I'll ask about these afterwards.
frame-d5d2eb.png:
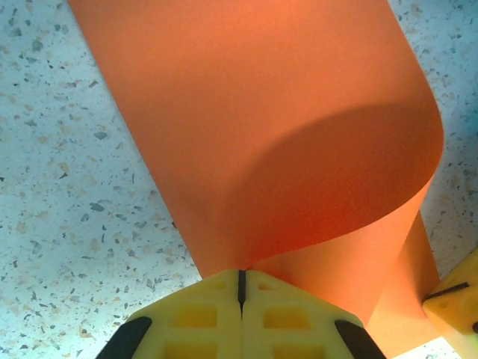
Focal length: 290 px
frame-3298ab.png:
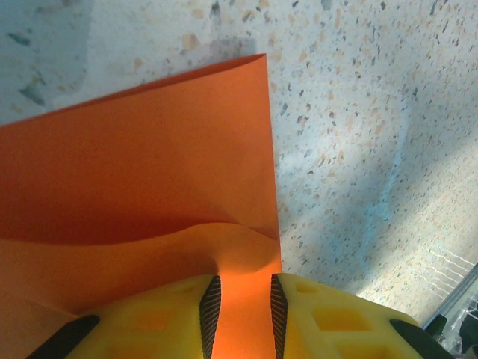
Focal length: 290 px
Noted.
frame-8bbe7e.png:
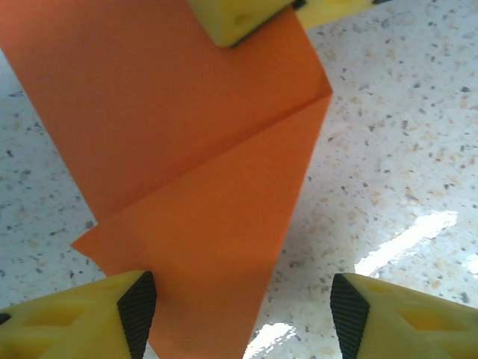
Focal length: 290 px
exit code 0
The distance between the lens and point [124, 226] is 12.0 cm.
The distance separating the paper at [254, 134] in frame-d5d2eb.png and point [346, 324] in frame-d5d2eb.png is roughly 6.8 cm.
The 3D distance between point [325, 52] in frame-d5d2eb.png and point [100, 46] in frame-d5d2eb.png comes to 7.9 cm.
